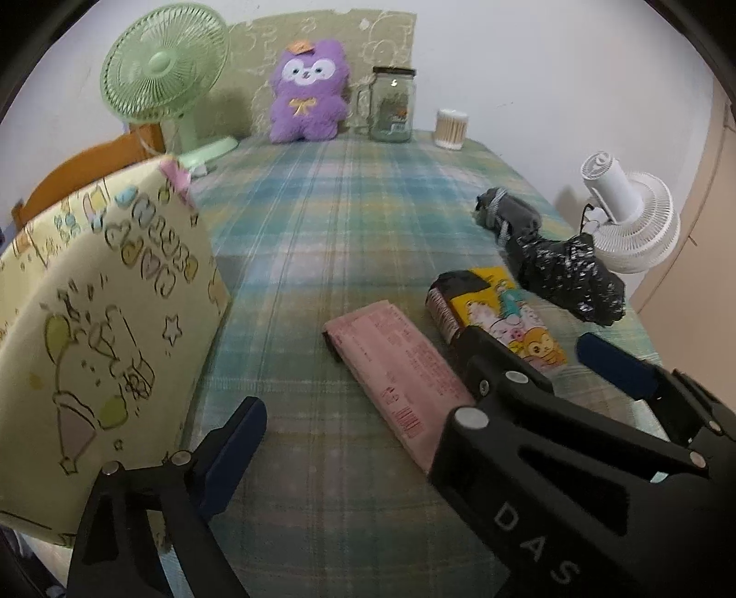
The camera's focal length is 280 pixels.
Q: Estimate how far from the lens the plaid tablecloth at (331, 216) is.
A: Approximately 23.0 centimetres.
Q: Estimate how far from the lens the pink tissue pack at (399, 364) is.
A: Approximately 12.9 centimetres.
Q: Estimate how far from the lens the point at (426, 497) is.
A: Approximately 9.9 centimetres.
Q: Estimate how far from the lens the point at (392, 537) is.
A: Approximately 8.8 centimetres.
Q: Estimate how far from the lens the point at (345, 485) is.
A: Approximately 10.2 centimetres.
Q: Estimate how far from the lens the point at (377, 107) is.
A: Approximately 36.8 centimetres.
